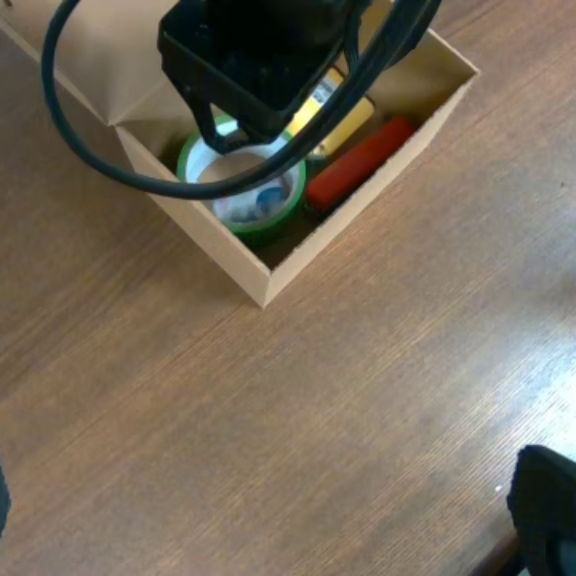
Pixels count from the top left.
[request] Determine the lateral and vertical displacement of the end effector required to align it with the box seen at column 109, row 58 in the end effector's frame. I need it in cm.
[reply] 9.9 centimeters to the left, then 5.9 centimeters up
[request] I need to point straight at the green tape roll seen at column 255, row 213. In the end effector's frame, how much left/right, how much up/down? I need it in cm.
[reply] 0.7 centimeters to the left, then 4.6 centimeters down
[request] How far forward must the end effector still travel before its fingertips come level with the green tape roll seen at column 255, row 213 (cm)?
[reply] about 29.6 centimeters
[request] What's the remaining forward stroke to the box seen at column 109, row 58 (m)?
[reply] about 0.290 meters
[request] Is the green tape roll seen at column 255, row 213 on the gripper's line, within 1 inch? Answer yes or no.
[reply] no
